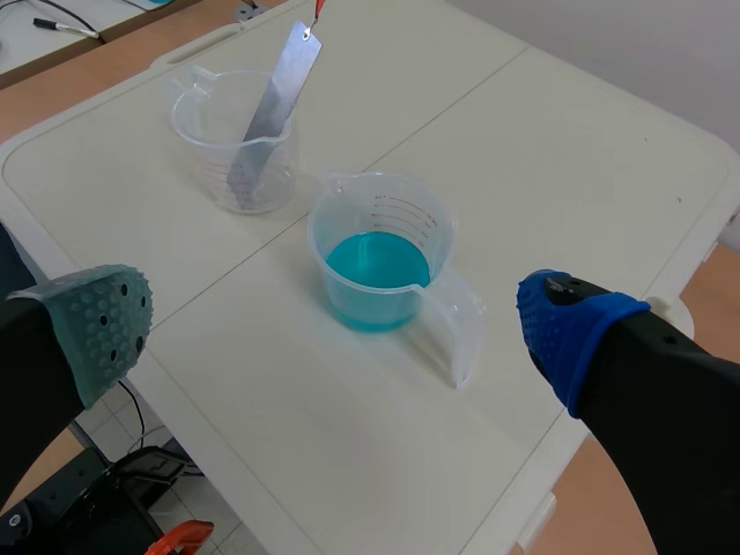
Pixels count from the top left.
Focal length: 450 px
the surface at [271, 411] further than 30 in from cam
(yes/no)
no

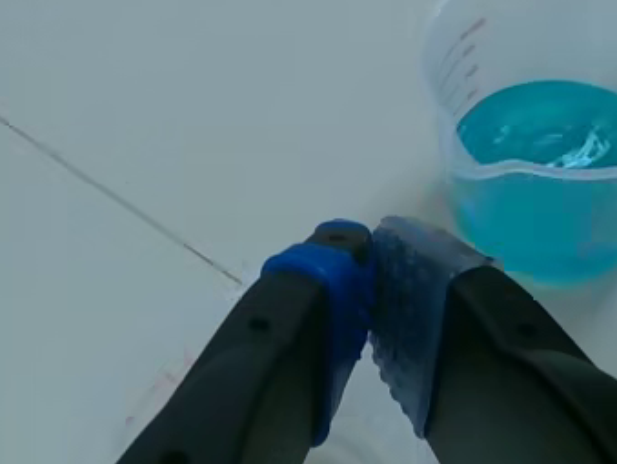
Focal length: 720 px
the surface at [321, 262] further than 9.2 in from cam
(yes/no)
no

